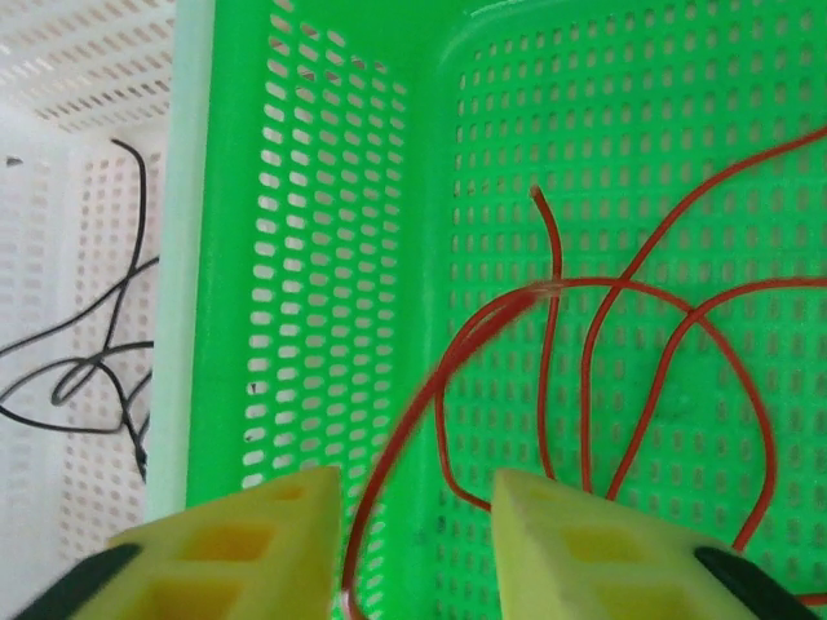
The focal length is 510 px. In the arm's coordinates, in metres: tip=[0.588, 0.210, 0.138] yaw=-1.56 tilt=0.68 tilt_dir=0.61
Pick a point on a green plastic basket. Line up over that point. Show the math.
Green plastic basket: at (383, 134)
Where the gripper would land: (536, 419)
Error right in the picture: about -0.054 m
Error up in the picture: about 0.111 m
Picture right, in the arm's axes = (cos(yaw), sin(yaw)) = (cos(-1.56), sin(-1.56)) = (0.011, -1.000)
Picture up, in the arm's axes = (-sin(yaw), cos(yaw)) = (1.000, 0.011)
Move = error right * picture right + error up * picture up = -0.054 * (0.011, -1.000) + 0.111 * (1.000, 0.011) = (0.110, 0.055) m
Target = tip + move = (0.588, 0.210) + (0.110, 0.055) = (0.698, 0.265) m
Distance to move = sqrt(0.110^2 + 0.055^2) = 0.123 m
Lined up before the move (within 0.02 m)? 0.123 >= 0.02, so no
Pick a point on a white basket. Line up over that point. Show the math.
White basket: at (84, 63)
Where the gripper would land: (536, 419)
Error right in the picture: about -0.205 m
Error up in the picture: about 0.164 m
Picture right, in the arm's axes = (cos(yaw), sin(yaw)) = (cos(-1.56), sin(-1.56)) = (0.011, -1.000)
Picture up, in the arm's axes = (-sin(yaw), cos(yaw)) = (1.000, 0.011)
Move = error right * picture right + error up * picture up = -0.205 * (0.011, -1.000) + 0.164 * (1.000, 0.011) = (0.162, 0.207) m
Target = tip + move = (0.588, 0.210) + (0.162, 0.207) = (0.750, 0.417) m
Distance to move = sqrt(0.162^2 + 0.207^2) = 0.263 m
Lined up before the move (within 0.02 m)? 0.263 >= 0.02, so no
